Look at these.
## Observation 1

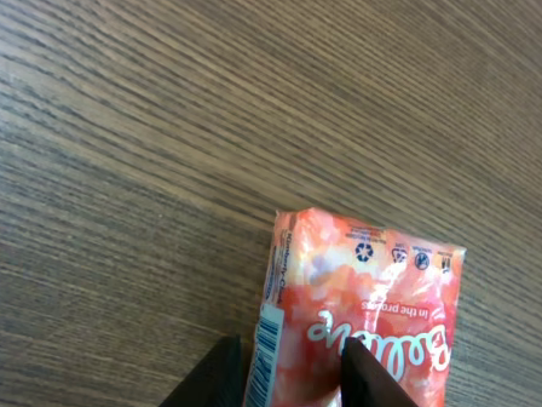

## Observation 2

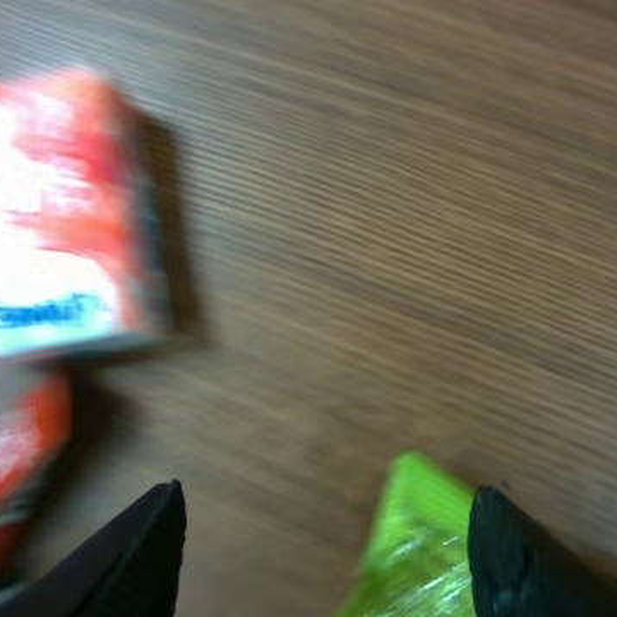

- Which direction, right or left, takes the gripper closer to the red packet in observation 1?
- Right.
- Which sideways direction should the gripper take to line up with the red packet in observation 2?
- Left.
